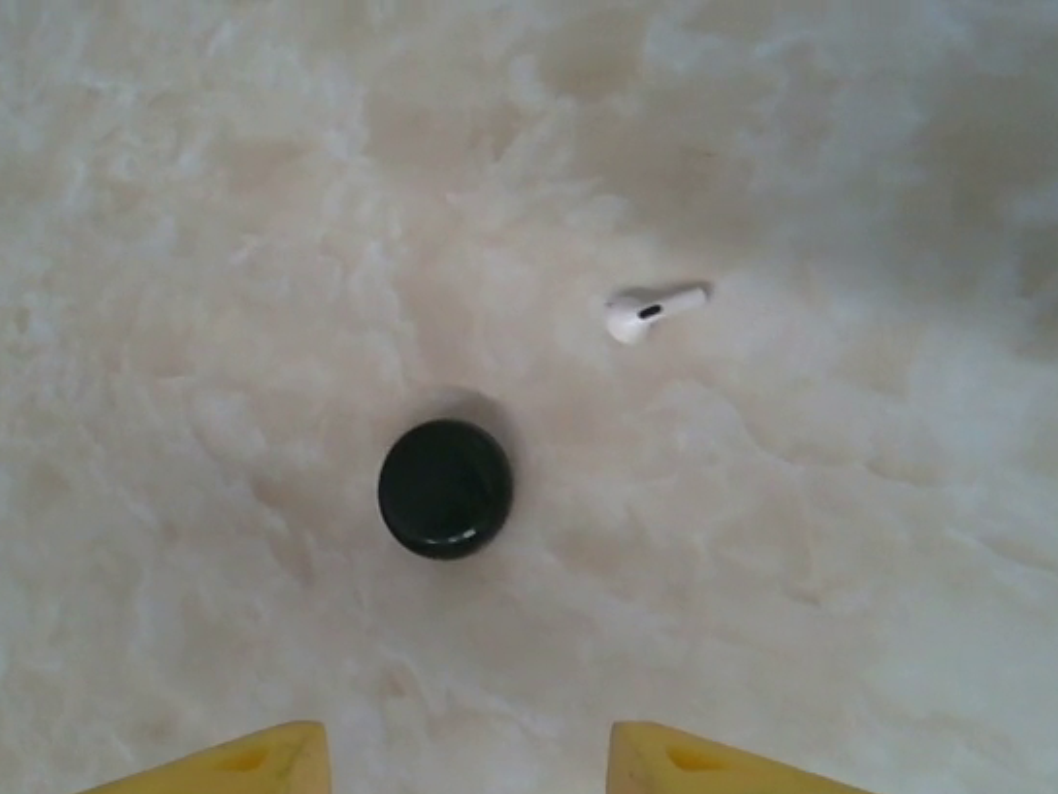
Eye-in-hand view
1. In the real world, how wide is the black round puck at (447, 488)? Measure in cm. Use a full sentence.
The real-world width of the black round puck at (447, 488) is close to 4.9 cm.
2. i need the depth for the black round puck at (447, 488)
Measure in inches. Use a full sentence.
The z-distance from the camera to the black round puck at (447, 488) is 10.3 in.
